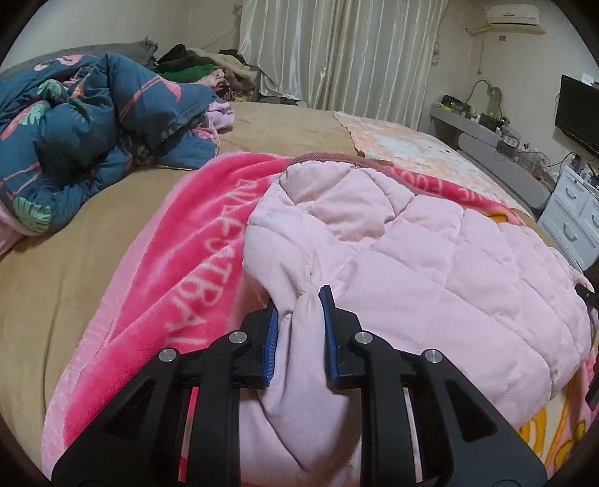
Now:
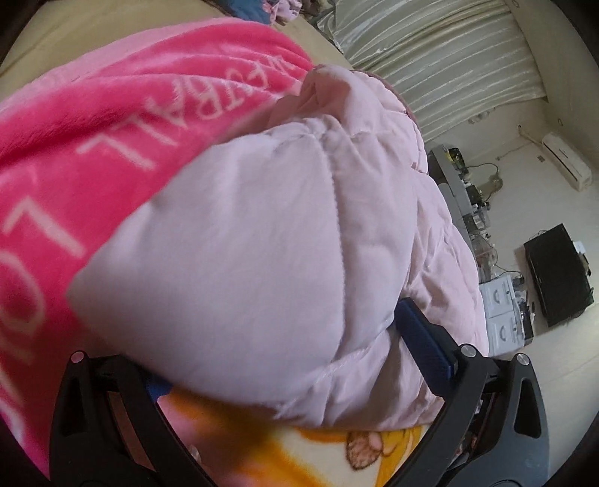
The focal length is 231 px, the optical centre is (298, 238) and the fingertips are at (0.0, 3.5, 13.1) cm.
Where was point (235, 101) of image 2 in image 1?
[226, 271]
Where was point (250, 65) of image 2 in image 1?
[218, 224]
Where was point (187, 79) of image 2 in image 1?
[180, 289]
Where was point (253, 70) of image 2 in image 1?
[223, 226]
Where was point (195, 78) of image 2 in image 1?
[184, 282]
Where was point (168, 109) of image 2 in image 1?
[184, 320]
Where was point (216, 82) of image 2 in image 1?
[201, 270]
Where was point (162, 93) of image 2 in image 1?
[172, 314]
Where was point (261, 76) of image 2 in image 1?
[233, 224]
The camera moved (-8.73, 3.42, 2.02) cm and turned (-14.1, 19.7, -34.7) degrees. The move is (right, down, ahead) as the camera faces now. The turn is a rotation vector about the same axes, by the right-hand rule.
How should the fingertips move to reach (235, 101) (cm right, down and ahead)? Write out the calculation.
Same point in image 1: (226, 271)
Lens distortion: significant, but it mostly cancels in the depth
Without the rotation = (226, 271) rotated by (14.1, -19.7, 34.7) degrees = (137, 133)
Parallax in x = 137 - 235 = -98 px
Pixels from centre = 137 - 298 = -161 px
Depth = (focal length * move right - pixels from centre * move ahead) / parallax = (231 * (-8.73) - (-161) * 2.02) / (-98) = (-2016.63 - (-325.22)) / (-98) = -1691.41 / (-98) = 17.3 cm
Right of the camera ≈ -5.6 cm
Down from the camera ≈ -12.1 cm
Offset = (right, down, depth) - fingertips = (-5.6, -12.1, 17.3) - (0.0, 3.5, 13.1) = (-5.6, -15.6, 4.2) cm
Between the fingers? no
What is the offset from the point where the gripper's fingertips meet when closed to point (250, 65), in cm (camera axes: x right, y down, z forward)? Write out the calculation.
Same point in image 1: (218, 224)
Lens distortion: too large to triangulate
Estimated depth ≈ 21.0 cm
Right of the camera ≈ -5.7 cm
Down from the camera ≈ -20.1 cm
Offset = (right, down, depth) - fingertips = (-5.7, -20.1, 21.0) - (0.0, 3.5, 13.1) = (-5.7, -23.6, 7.9) cm
Between the fingers? no
